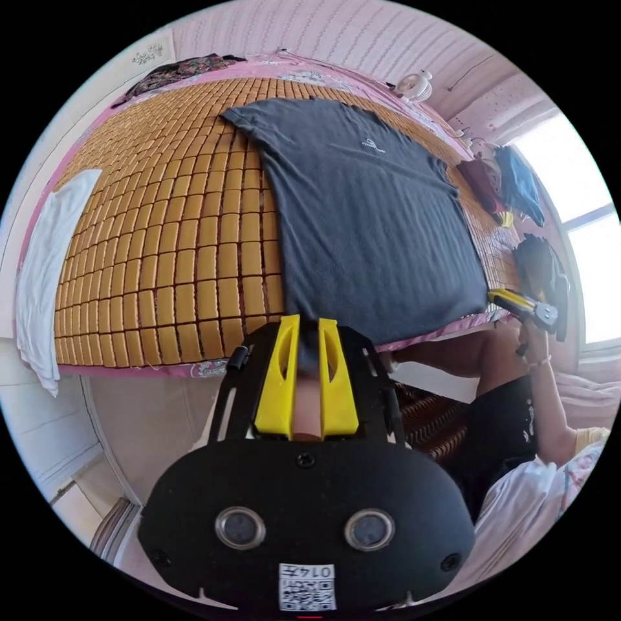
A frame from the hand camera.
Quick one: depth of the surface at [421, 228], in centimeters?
29.3 cm
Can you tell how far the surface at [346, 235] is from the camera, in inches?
9.5 in
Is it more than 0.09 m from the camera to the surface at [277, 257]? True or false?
true
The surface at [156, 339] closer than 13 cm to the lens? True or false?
false
